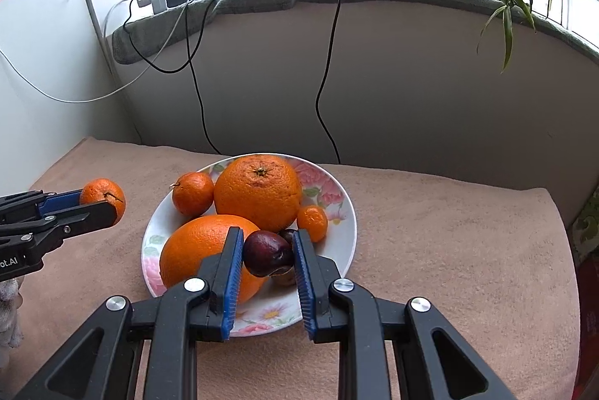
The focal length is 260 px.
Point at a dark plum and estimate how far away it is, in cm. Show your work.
Location: (266, 253)
Opposite edges: (264, 230), (271, 275)
Size in the image = √((271 - 264)² + (275 - 230)²) = 46 px
Actual size ≈ 2.1 cm
Distance = focal length · actual size / size in the image = 260 · 2.1 / 46 = 11.9 cm
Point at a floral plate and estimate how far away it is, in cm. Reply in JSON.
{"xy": [341, 237], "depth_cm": 18.1}
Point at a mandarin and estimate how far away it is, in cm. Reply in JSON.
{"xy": [99, 193], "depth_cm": 15.5}
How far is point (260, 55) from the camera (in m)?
0.364
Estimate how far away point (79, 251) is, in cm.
24.3
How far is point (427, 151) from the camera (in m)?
0.360
